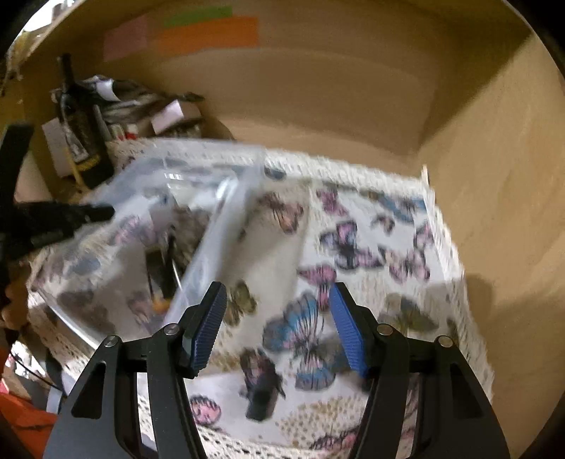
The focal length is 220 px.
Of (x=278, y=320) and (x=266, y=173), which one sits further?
(x=266, y=173)

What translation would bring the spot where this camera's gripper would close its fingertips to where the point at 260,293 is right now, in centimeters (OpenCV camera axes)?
(-1.6, 2.0, 7.4)

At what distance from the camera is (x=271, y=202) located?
11.41 inches

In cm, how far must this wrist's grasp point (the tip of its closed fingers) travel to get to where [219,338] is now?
8.4

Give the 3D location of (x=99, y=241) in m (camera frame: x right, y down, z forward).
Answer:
(-0.235, 0.009, 0.219)

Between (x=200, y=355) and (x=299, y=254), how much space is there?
0.592 ft

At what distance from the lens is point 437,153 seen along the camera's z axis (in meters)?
0.257

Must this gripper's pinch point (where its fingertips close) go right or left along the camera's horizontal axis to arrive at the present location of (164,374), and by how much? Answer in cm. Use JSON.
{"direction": "left", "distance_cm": 3.6}

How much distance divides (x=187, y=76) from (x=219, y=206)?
30.7cm

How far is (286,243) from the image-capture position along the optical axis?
24.7 cm

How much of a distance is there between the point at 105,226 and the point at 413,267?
0.410 m

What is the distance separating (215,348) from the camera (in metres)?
0.164

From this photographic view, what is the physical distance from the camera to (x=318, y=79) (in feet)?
0.962

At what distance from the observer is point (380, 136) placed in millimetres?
339

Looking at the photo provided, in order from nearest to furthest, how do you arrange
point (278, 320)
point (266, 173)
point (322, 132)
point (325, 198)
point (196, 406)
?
point (196, 406) → point (278, 320) → point (325, 198) → point (266, 173) → point (322, 132)

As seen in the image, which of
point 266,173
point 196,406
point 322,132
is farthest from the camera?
point 322,132

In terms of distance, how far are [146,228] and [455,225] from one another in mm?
396

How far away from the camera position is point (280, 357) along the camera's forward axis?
164 mm

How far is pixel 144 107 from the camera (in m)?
0.293

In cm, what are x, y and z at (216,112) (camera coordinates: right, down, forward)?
(-11.7, -23.8, 36.7)

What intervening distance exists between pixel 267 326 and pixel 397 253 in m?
0.180

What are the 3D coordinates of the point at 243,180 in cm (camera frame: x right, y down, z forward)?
(-3.8, -6.2, 24.3)

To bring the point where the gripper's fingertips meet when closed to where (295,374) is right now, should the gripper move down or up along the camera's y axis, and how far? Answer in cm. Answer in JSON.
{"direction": "down", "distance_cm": 7.8}

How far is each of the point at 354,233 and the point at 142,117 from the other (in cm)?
40.1

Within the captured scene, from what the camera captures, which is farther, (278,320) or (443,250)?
(443,250)

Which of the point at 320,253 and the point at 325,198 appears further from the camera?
the point at 325,198

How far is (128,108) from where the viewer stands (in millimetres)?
267
